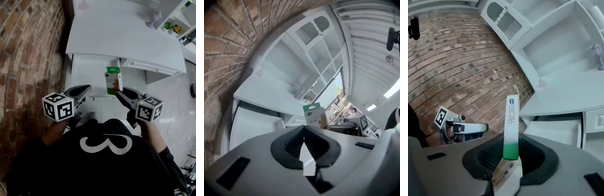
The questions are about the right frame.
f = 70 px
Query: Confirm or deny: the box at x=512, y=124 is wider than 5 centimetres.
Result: no
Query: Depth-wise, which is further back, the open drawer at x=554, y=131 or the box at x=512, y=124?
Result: open drawer
